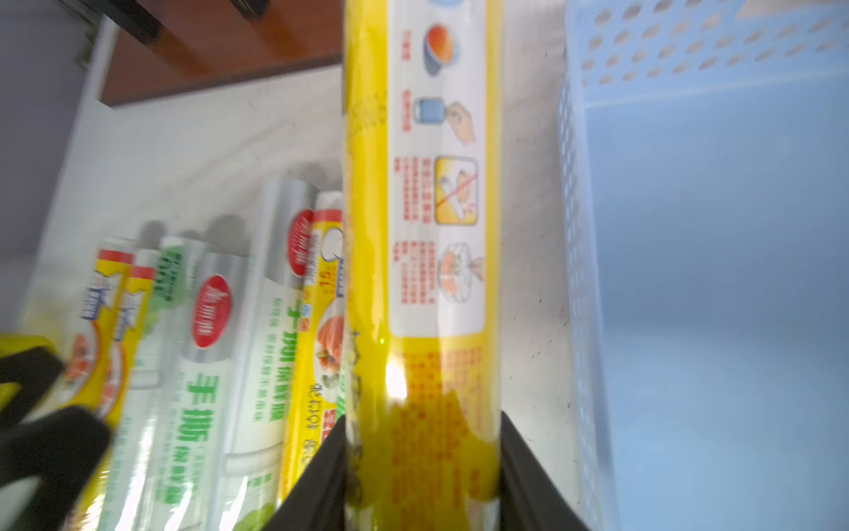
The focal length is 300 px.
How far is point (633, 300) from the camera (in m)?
0.20
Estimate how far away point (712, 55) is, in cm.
18.8
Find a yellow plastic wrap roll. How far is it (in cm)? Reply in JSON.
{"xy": [422, 50], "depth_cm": 6.4}
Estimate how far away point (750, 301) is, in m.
0.18
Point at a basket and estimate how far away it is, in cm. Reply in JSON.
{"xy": [705, 98], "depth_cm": 20.8}
